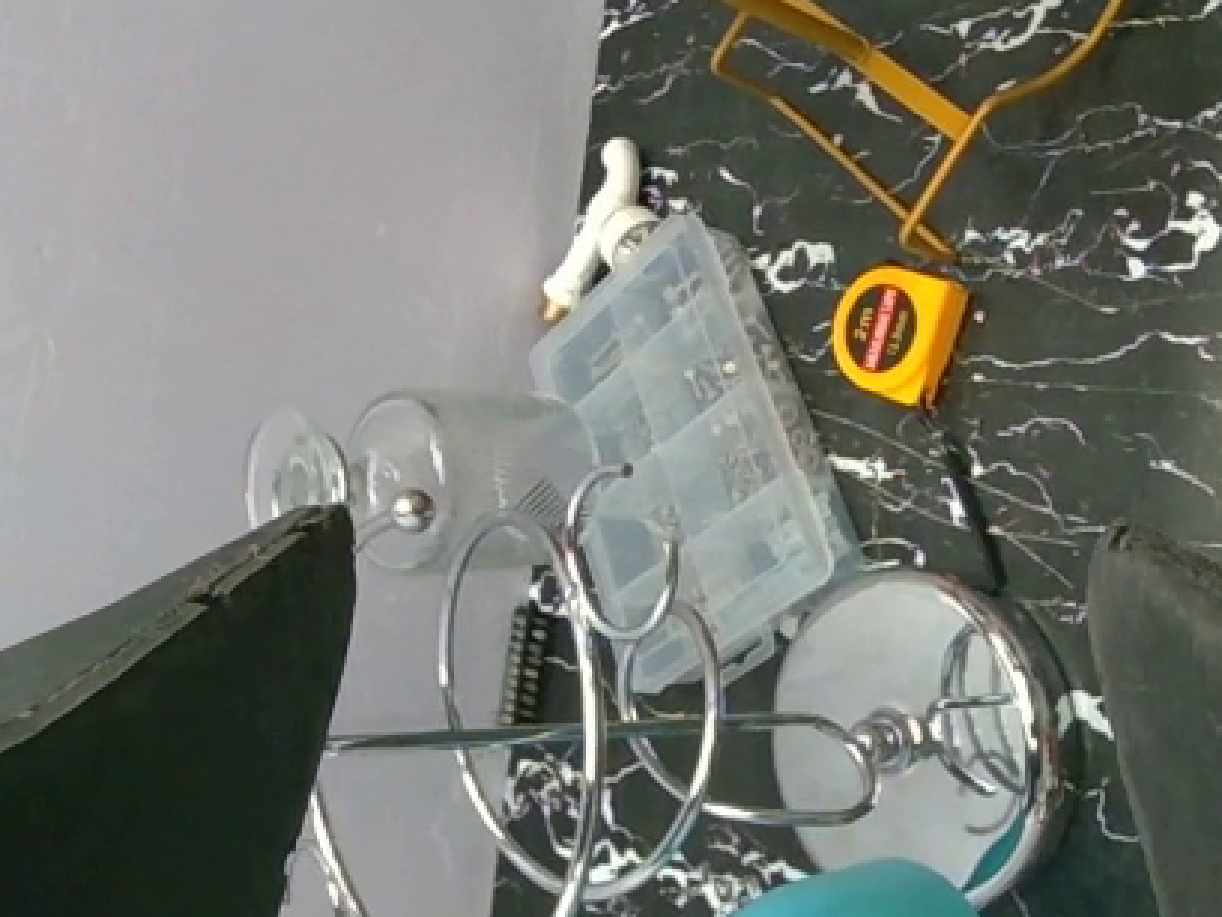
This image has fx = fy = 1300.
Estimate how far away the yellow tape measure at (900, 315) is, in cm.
56.4
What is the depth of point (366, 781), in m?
0.686
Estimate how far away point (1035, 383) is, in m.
0.538
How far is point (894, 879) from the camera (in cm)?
43.7
